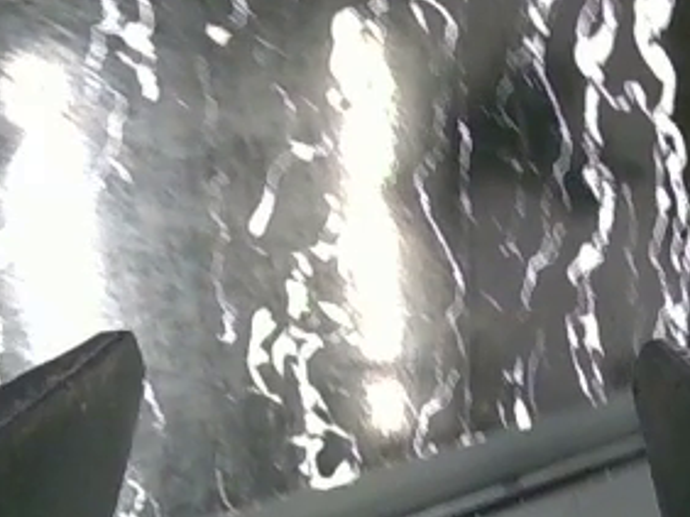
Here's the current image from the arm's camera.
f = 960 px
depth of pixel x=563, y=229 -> Approx. 46.3 centimetres.
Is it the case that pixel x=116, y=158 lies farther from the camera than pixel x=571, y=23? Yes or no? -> No.
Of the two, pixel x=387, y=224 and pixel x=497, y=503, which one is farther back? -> Pixel x=497, y=503.
